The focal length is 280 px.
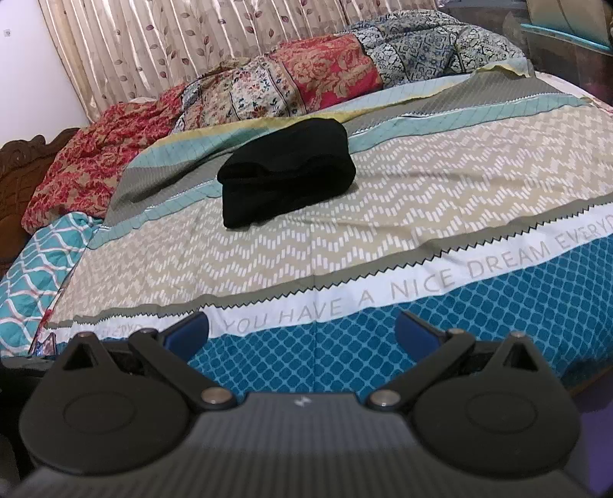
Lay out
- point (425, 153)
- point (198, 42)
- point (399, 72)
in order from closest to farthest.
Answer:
point (425, 153)
point (399, 72)
point (198, 42)

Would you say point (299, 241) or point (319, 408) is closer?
point (319, 408)

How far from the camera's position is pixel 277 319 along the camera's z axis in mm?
283

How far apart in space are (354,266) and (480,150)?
0.893ft

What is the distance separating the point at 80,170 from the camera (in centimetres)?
84.4

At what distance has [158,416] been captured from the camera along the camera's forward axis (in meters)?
0.04

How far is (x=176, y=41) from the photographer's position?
1050 mm

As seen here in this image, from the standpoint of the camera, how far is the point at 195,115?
32.10 inches

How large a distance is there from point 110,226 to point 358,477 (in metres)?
0.93

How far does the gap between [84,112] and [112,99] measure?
0.24m

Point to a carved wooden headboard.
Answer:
[23, 161]

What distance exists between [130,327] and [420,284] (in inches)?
14.62

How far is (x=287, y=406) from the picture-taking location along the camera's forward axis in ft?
0.17

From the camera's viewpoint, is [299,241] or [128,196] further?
[128,196]

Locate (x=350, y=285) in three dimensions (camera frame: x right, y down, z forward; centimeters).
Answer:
(5.0, 4.0, 27.9)

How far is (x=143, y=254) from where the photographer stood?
0.49m

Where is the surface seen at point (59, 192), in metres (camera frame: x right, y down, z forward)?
(-0.909, -0.196, 0.777)

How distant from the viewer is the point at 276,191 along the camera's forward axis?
0.41 m
